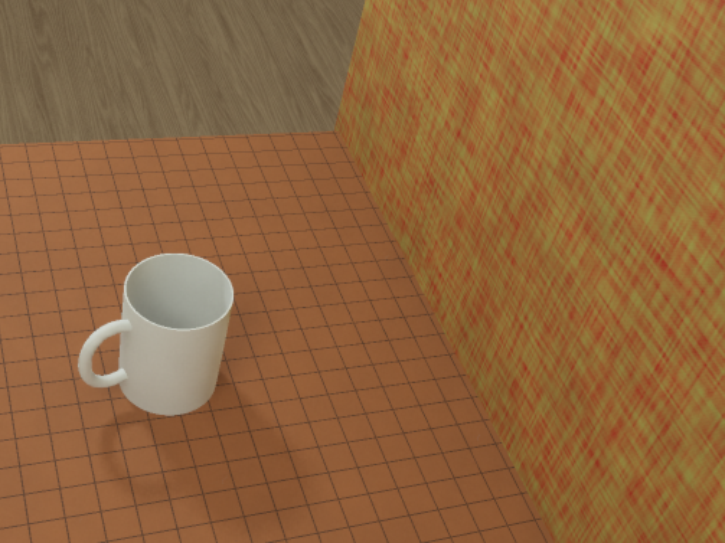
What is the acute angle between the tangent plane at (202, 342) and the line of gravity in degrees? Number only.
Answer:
1
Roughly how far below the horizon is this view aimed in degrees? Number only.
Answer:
42
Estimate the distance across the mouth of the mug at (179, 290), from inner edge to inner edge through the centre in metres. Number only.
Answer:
0.08
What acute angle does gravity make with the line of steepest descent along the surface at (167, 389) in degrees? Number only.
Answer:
1
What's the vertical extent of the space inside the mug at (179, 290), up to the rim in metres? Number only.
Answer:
0.10
